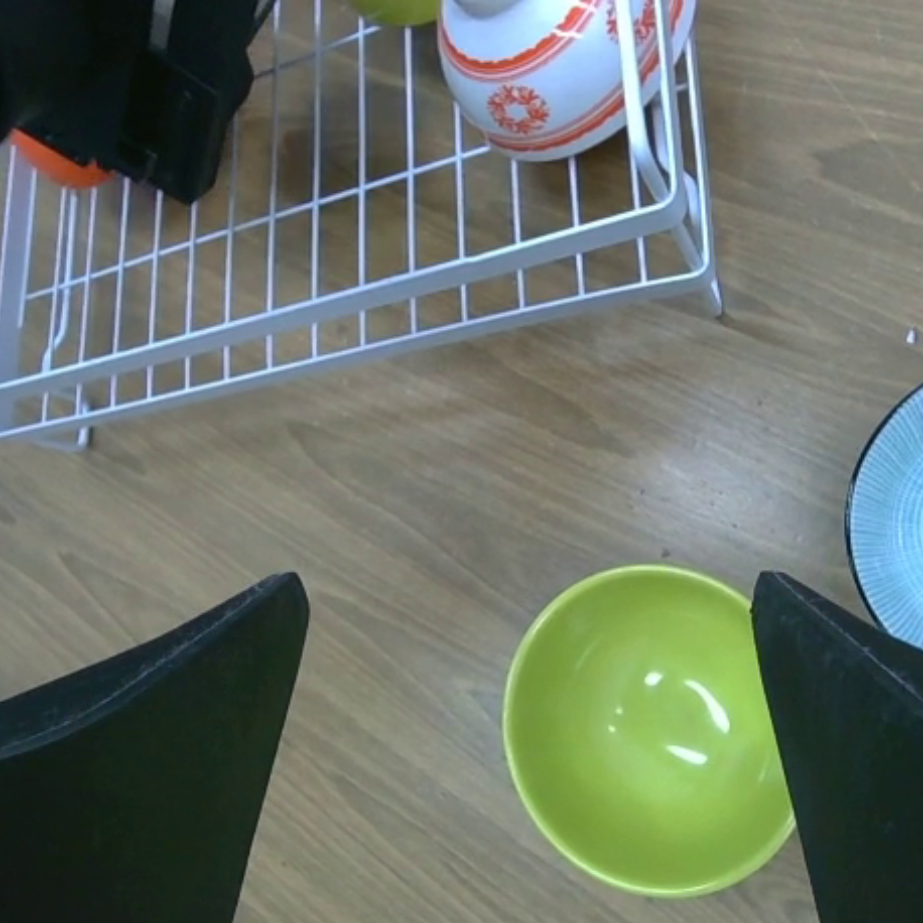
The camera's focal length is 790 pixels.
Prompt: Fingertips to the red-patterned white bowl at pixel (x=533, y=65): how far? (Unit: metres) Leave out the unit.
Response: 0.230

